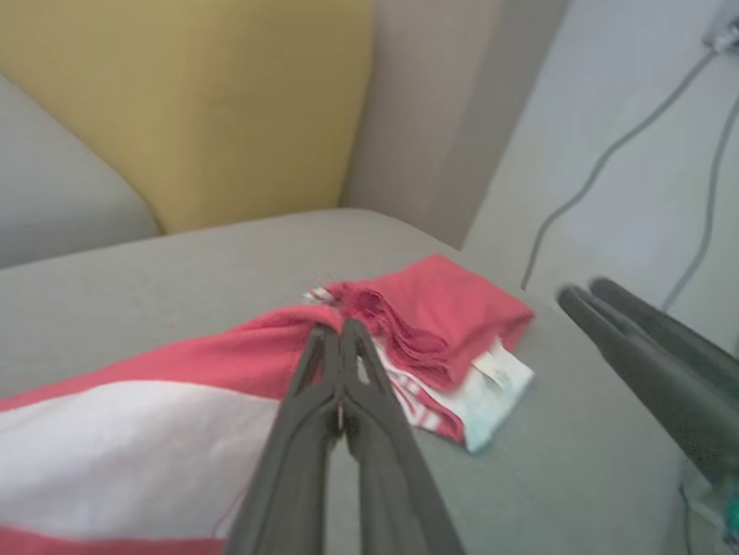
Operator: I'd like the distance from the camera to the point at (528,193). Measure in cm.
Robot: 86.6 centimeters
Operator: If I'm looking through this camera, how far away is the point at (439,457)? Measure in cm.
Robot: 28.8 centimeters
Operator: Tell me how far into the scene the point at (677,410) sits, measured from the camera. Measure in cm.
Robot: 14.2 centimeters
Operator: In terms of distance from the camera, does the point at (579,103) exceed the point at (473,65)?
Robot: yep
Operator: I'd like the distance from the camera to the point at (56,5). Measure in cm.
Robot: 68.1 centimeters
Operator: please estimate depth for the point at (463,421)
Measure in cm.
Robot: 30.2 centimeters
Operator: Tell me how far it is between the point at (528,193) and the point at (463,421). Measure in cm.
Robot: 67.6 centimeters
Operator: Let me check the distance from the point at (473,65) to the point at (579,103). Measure in cm.
Robot: 28.1 centimeters
